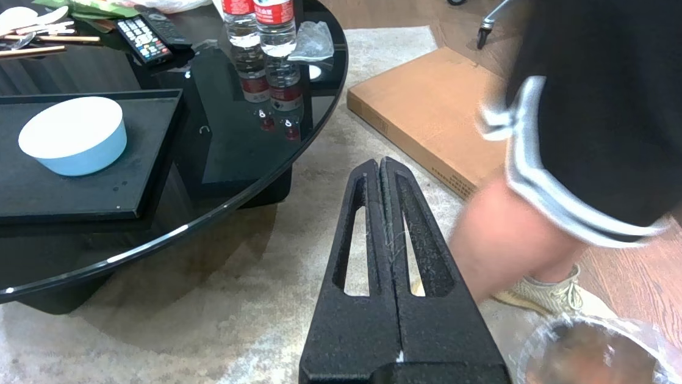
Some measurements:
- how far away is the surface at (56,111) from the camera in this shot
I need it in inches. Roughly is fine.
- 21 inches.
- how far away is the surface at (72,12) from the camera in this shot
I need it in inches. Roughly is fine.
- 32 inches.
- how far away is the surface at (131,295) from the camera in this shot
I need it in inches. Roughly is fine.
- 34 inches.
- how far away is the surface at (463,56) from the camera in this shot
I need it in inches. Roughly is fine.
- 53 inches.
